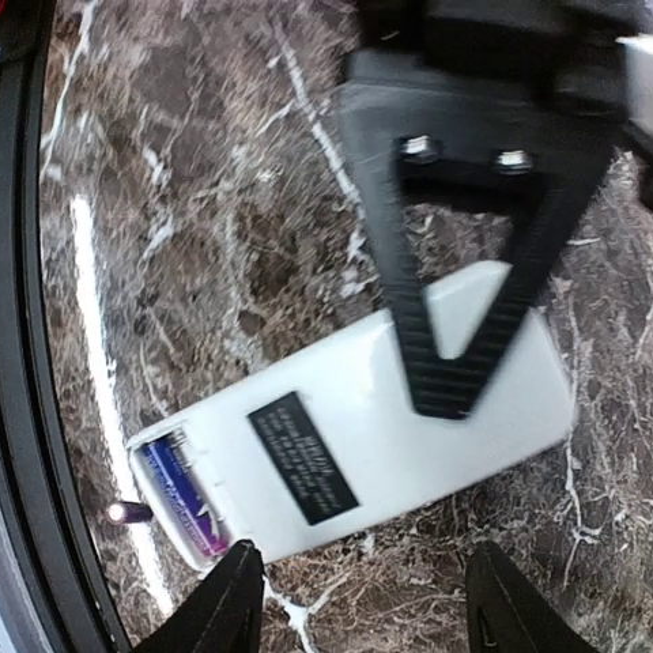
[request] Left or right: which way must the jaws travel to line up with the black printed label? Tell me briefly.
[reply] Easy: left.
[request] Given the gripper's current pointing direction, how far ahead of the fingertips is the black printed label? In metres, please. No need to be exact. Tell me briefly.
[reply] 0.03 meters ahead.
